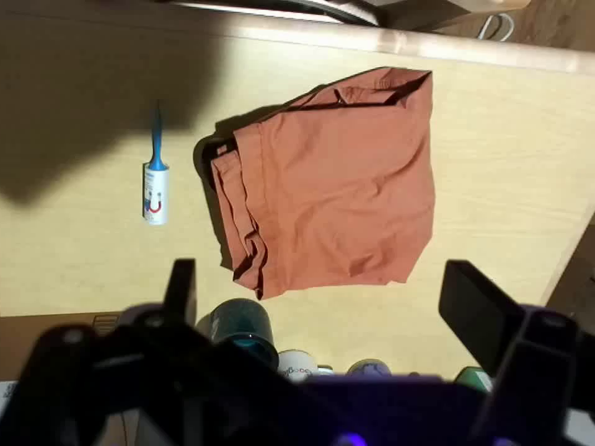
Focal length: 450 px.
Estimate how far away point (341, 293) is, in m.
0.731
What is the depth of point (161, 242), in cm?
67.2
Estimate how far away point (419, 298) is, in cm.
74.3
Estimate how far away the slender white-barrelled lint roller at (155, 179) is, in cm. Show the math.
True span: about 16.3 cm
Opposite edges: (155, 108), (155, 225)
Apparent span = 225 - 108 = 117 px
Depth = focal length * true span / apparent span = 450 * 16.3 / 117 = 62.7 cm
